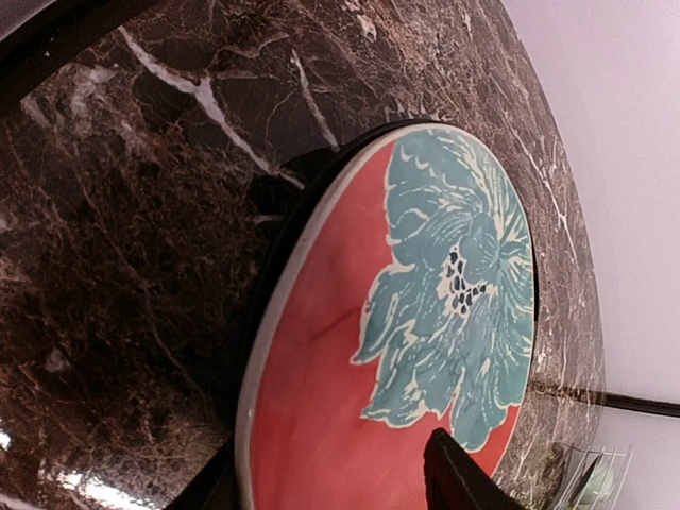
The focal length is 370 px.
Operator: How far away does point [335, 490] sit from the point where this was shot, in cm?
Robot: 12.0 cm.
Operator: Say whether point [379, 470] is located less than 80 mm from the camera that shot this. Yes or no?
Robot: No.
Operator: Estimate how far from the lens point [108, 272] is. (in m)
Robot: 0.098 m.
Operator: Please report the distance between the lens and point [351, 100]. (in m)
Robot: 0.157 m.
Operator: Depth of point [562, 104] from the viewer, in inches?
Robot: 14.1 in.
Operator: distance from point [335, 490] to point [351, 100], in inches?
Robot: 6.5 in.
